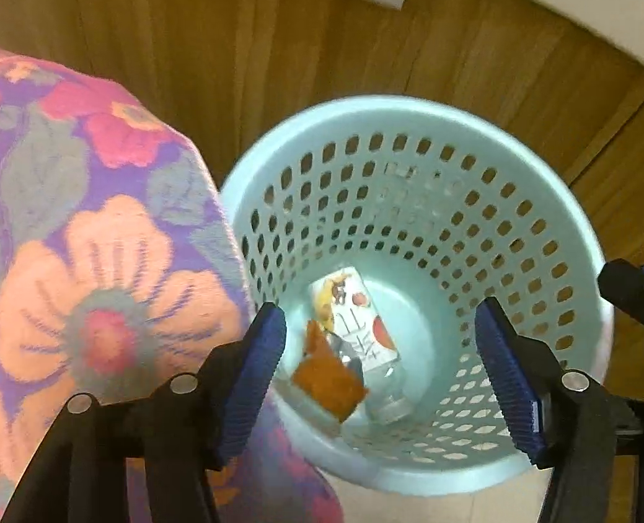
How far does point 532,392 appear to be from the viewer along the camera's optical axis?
7.1 cm

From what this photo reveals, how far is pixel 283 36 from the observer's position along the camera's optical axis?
0.290 meters

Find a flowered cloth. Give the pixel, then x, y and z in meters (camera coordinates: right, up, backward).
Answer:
(60, 261), at (-0.103, -0.004, -0.124)

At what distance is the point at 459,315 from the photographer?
398mm

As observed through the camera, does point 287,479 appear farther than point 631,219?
No

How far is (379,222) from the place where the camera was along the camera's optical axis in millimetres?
383

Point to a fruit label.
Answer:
(364,329)

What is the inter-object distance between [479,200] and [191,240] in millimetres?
259

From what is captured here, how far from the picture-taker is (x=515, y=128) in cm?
29.8

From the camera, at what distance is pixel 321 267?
16.70 inches

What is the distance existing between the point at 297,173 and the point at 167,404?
21.9 cm

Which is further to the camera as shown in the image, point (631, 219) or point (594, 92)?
point (631, 219)

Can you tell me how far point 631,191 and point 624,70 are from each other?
0.519 feet

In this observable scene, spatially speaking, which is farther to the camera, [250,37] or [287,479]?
[250,37]

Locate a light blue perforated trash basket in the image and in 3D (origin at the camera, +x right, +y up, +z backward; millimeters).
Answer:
[543,199], at (174, 46, -262)

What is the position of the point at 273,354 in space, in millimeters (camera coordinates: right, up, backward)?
(-15, -28, -110)

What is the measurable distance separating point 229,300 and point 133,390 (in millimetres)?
51

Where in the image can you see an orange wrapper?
(330,382)

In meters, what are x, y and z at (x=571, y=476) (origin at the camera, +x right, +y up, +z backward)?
(0.040, -0.039, -0.047)

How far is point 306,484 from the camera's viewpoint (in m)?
0.136

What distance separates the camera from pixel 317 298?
1.314ft
